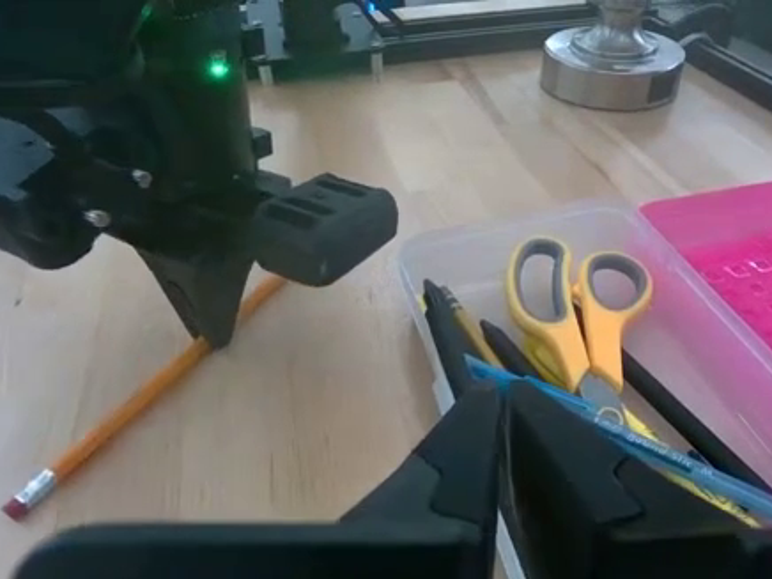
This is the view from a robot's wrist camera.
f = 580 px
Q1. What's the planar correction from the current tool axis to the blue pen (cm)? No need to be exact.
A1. 8cm to the right, 7cm down

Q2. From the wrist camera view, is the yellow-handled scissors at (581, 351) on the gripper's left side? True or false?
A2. False

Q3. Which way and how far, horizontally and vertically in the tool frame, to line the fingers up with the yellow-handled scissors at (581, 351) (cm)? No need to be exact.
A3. 5cm to the right, 5cm down

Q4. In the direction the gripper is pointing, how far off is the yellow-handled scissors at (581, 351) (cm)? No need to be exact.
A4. 14cm

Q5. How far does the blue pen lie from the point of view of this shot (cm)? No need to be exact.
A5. 22cm

